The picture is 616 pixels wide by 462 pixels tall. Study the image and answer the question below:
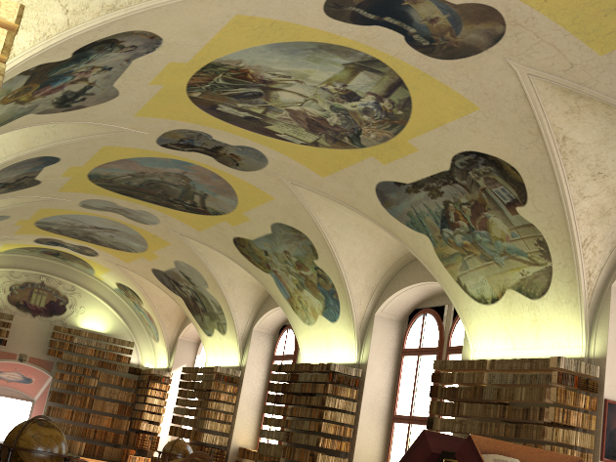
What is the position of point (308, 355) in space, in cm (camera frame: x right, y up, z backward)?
(0, -348, -2452)

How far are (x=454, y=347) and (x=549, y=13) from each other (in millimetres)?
10576

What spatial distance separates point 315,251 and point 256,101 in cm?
681

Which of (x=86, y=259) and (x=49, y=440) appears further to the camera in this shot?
(x=86, y=259)

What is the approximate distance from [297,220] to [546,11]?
426 inches

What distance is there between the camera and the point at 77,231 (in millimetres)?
29733

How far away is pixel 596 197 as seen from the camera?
14.3 m

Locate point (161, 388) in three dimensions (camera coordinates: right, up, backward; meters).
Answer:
(-5.92, -6.34, -35.13)

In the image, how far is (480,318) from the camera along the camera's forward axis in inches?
691

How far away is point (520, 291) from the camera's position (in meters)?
16.3

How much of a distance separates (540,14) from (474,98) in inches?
98.9

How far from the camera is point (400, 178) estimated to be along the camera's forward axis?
55.0 feet

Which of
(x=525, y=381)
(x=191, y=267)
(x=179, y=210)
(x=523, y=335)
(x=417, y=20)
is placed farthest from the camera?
(x=191, y=267)

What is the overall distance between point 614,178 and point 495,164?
191 centimetres

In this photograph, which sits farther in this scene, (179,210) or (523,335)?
(179,210)

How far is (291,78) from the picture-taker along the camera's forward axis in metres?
14.4

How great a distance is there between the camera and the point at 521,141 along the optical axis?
13836 millimetres

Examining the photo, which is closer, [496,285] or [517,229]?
[517,229]

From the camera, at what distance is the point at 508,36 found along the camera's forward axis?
11.7m

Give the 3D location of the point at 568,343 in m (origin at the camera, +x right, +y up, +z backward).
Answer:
(4.59, -1.97, -15.48)

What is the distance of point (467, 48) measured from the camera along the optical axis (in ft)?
40.3

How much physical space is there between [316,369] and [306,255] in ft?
9.51

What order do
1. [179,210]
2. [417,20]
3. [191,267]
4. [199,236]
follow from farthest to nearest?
[191,267]
[199,236]
[179,210]
[417,20]
